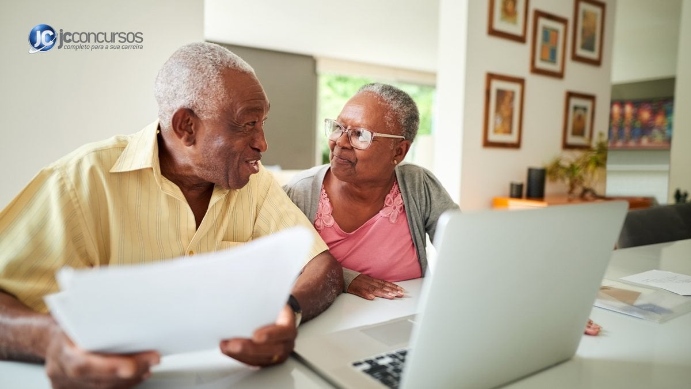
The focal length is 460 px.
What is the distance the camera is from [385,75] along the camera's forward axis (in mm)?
7953

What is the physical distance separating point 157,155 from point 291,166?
625cm

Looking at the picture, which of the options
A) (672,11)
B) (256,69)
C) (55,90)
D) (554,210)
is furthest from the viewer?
(256,69)

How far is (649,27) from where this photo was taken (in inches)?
180

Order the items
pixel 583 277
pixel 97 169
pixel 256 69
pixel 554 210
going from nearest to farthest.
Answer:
pixel 554 210
pixel 583 277
pixel 97 169
pixel 256 69

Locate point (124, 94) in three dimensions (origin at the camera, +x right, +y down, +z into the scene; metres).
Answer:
(-1.07, -0.48, 2.21)

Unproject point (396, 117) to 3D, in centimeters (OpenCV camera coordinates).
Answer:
(17, -26, 156)

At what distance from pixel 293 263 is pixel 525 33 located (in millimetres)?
3577

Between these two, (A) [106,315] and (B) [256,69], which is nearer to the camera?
(A) [106,315]

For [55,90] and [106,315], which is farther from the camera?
[55,90]

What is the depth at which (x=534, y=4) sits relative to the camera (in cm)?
355

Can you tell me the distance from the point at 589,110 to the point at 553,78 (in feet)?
1.97

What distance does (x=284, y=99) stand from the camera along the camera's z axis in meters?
7.24

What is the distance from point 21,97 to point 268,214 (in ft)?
4.77

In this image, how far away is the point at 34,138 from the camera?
203 cm

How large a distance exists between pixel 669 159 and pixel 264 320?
4478mm

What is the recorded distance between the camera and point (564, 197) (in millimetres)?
3877

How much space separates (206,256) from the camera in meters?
0.49

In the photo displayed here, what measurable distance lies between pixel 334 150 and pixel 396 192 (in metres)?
0.27

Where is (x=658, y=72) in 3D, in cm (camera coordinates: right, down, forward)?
(284, -111, 416)

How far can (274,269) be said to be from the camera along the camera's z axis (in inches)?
21.6

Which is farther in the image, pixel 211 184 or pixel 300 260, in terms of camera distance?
pixel 211 184

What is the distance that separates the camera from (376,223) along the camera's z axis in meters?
1.55
